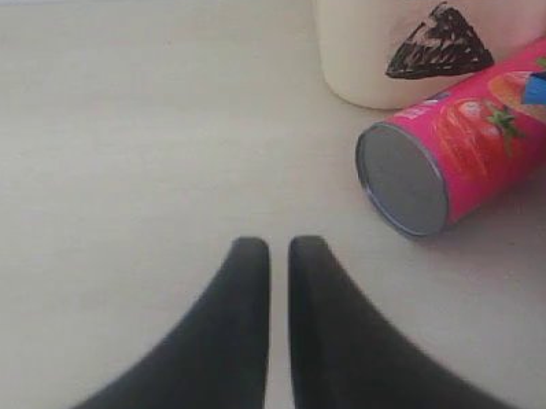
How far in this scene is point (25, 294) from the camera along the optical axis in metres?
0.37

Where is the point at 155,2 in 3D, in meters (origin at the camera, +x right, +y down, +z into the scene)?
(-0.116, -0.200, 0.653)

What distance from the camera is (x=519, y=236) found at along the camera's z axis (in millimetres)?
392

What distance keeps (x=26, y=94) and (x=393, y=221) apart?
308 mm

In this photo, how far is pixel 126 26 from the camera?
612mm

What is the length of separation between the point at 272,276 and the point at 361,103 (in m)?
0.40

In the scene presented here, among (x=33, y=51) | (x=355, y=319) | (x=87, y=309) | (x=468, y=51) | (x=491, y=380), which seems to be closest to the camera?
(x=355, y=319)

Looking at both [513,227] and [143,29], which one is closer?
[513,227]

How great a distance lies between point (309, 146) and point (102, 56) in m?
0.22

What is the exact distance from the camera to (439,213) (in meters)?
0.35

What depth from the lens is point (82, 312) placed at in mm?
360

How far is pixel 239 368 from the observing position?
76mm

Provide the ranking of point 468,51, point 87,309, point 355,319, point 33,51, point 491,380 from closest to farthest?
point 355,319 < point 491,380 < point 87,309 < point 468,51 < point 33,51

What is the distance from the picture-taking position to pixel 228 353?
0.08 metres

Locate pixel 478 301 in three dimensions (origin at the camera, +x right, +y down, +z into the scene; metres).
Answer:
(0.106, 0.049, 0.357)

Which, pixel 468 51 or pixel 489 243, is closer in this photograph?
pixel 489 243

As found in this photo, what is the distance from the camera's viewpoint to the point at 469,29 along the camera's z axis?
43.0 centimetres

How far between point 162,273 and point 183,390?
0.31 meters

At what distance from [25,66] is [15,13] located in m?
0.11

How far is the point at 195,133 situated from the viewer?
0.48 metres

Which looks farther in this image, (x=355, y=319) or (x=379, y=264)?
(x=379, y=264)

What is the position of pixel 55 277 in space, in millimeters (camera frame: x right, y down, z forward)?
(-119, 39, 379)

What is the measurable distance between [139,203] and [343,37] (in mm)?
176
